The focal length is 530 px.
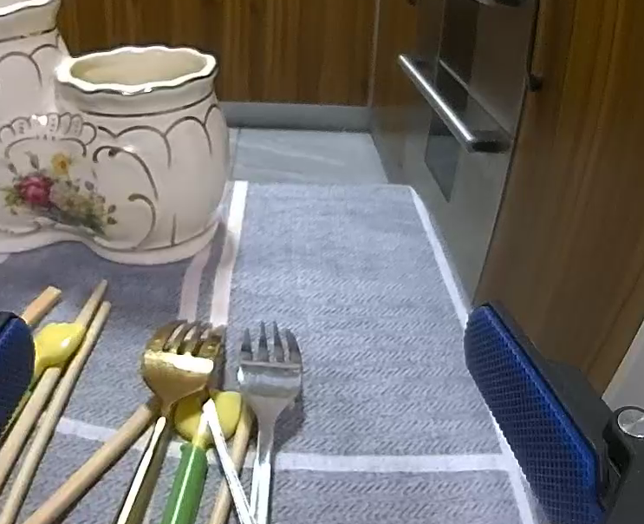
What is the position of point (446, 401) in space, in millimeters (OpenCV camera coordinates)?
(51, 57, 208)

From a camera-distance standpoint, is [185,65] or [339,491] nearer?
[339,491]

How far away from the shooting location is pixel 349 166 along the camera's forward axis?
5.081ft

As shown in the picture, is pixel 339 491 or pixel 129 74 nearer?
pixel 339 491

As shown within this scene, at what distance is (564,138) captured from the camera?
534 mm

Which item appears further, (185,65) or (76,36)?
(76,36)

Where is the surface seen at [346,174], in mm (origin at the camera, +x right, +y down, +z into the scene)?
(70, -245, 1501)

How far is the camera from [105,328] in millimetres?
226

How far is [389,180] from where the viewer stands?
1.476m

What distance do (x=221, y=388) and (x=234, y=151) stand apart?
57.00 inches

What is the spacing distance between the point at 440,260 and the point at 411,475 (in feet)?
0.462

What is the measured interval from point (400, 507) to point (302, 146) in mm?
1543

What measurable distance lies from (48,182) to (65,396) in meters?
0.109

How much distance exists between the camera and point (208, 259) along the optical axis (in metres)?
0.276

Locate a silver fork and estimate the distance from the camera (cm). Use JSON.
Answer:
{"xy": [268, 363], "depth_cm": 20.2}

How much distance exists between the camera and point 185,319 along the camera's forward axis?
23.0 centimetres

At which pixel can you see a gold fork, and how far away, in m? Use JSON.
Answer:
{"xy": [177, 358], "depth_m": 0.195}

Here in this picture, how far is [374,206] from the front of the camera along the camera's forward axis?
13.13 inches

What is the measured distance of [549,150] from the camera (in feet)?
1.862
